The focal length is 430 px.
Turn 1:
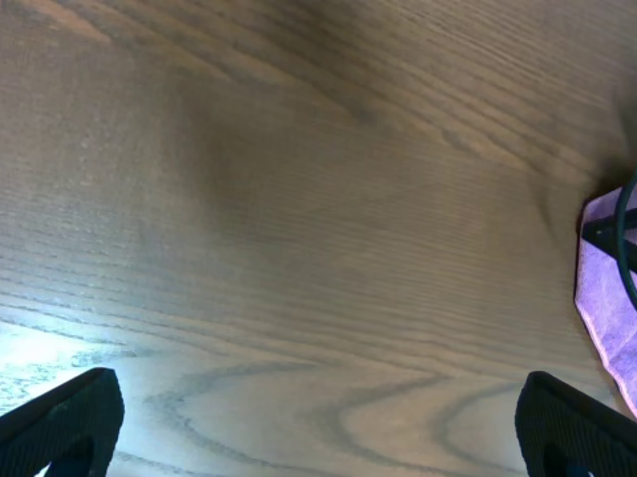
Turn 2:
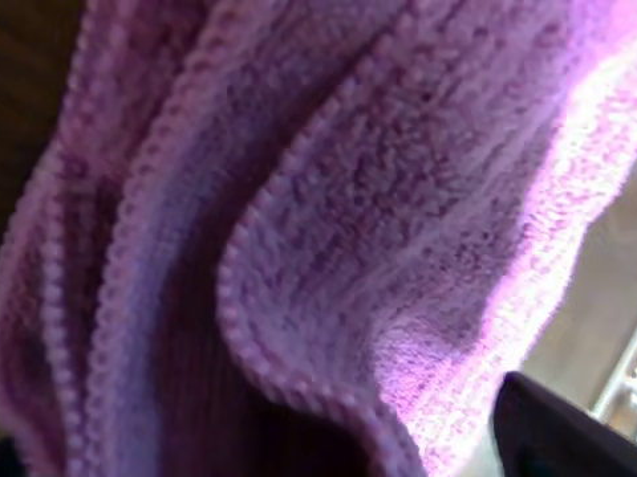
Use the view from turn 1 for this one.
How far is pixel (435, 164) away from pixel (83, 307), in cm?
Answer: Around 26.5 centimetres.
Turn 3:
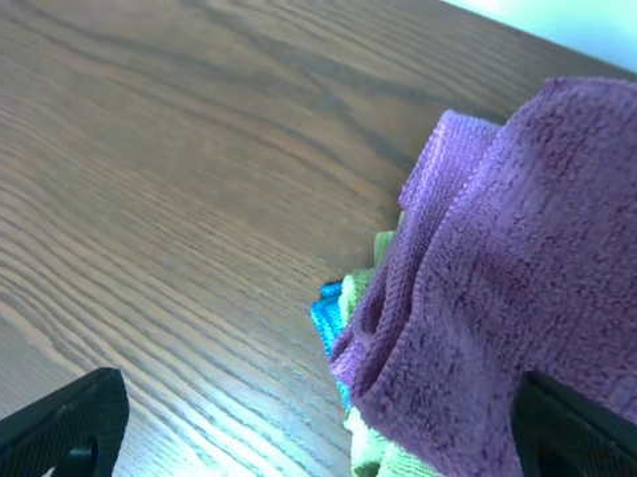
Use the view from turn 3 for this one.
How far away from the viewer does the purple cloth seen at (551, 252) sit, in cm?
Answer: Around 13.7 centimetres.
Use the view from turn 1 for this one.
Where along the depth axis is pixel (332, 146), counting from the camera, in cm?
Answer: Around 30.7 centimetres.
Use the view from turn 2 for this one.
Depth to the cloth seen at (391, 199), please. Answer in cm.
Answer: Around 7.7 centimetres.
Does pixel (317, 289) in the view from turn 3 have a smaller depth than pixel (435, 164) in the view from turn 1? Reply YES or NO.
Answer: YES.
